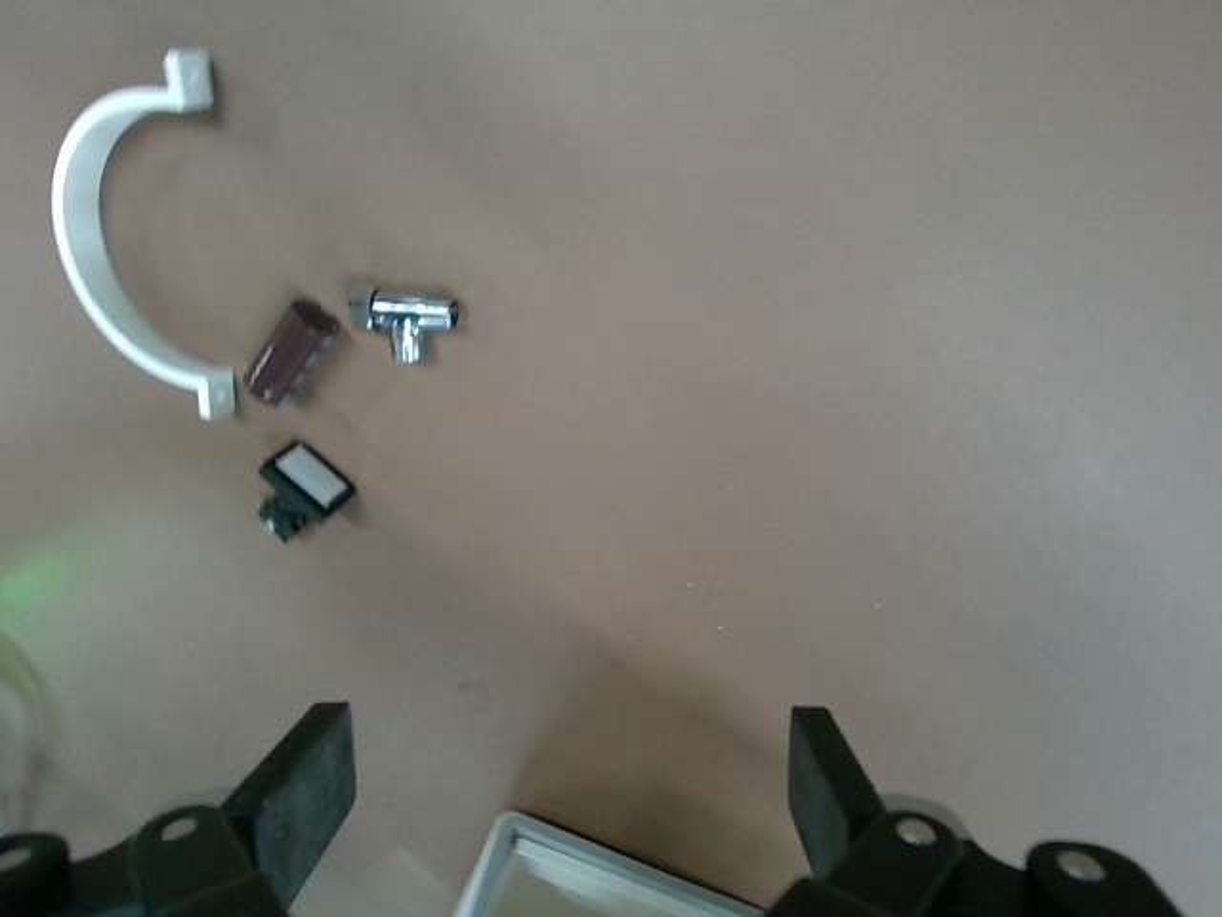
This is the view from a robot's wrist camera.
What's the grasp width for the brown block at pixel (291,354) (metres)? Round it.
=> Approximately 0.03 metres.
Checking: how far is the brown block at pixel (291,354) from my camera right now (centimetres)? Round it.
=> Approximately 42 centimetres.
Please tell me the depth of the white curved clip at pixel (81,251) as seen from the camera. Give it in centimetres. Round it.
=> Approximately 43 centimetres.
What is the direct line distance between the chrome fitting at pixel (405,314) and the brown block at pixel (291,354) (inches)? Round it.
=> Approximately 3 inches.
